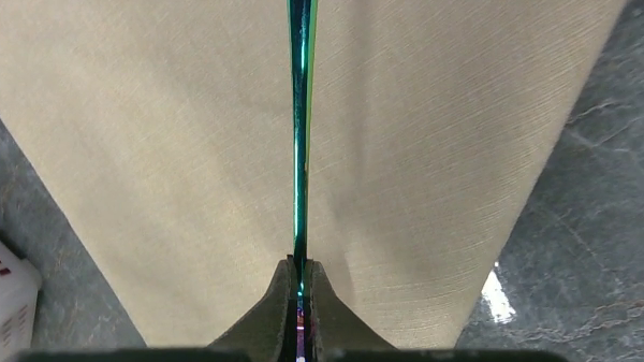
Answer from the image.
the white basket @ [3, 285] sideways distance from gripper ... Left: 21.1 centimeters
